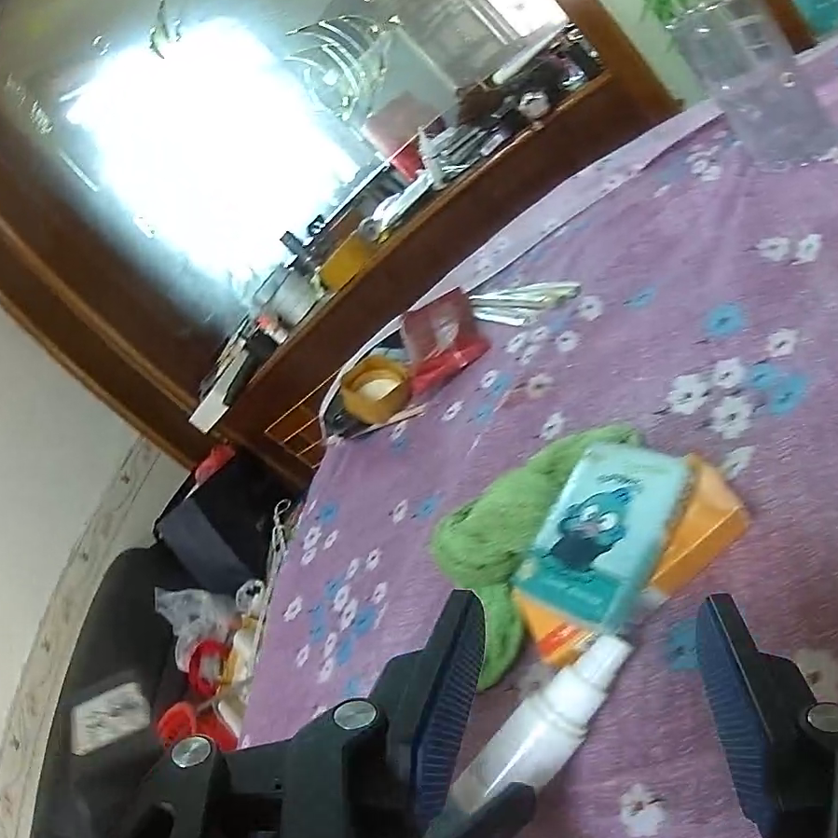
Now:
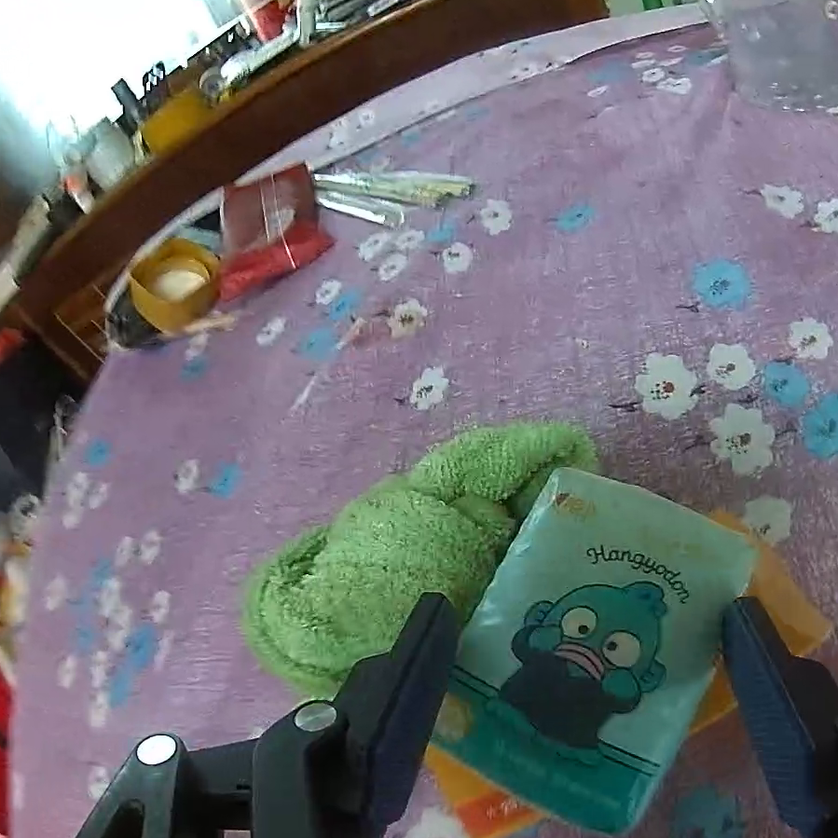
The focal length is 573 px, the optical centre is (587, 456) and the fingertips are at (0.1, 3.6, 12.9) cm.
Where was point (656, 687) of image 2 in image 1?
[623, 537]
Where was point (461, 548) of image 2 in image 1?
[550, 493]
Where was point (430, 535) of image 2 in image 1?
[532, 488]
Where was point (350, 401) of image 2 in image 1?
[504, 443]
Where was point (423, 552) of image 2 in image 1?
[527, 495]
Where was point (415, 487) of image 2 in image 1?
[527, 468]
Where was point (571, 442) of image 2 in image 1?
[623, 435]
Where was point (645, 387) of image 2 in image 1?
[674, 398]
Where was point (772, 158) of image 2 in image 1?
[770, 217]
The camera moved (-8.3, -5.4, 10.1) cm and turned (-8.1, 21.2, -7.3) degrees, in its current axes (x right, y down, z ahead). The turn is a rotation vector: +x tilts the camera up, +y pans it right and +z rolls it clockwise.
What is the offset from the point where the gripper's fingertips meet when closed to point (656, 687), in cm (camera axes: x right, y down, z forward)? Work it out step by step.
Match in image 1: (623, 537)
Lens distortion: small
Without the rotation = (623, 537) rotated by (8.1, -21.2, 7.3) degrees = (400, 447)
Disparity in x = 400 - 656 = -256 px
Pixels from centre = 400 - 587 = -187 px
Depth = (focal length * move right - pixels from centre * move ahead) / disparity = (573 * (-8.3) - (-187) * 10.1) / (-256) = (-4755.9 - (-1888.7)) / (-256) = -2867.2 / (-256) = 11.2 cm
Right of the camera ≈ 1.4 cm
Down from the camera ≈ 4.8 cm
From the fingertips = (right, down, depth) - fingertips = (1.4, 4.8, 11.2) - (0.1, 3.6, 12.9) = (1.3, 1.2, -1.7) cm
If I closed now, would that point be between the fingertips? yes
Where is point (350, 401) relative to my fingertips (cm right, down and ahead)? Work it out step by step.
Match in image 1: (504, 443)
Lens distortion: too large to triangulate
Depth ≈ 24.4 cm
Right of the camera ≈ -10.8 cm
Down from the camera ≈ -2.5 cm
From the fingertips = (right, down, depth) - fingertips = (-10.8, -2.5, 24.4) - (0.1, 3.6, 12.9) = (-10.9, -6.1, 11.5) cm
If I closed now, would that point be between the fingertips? no
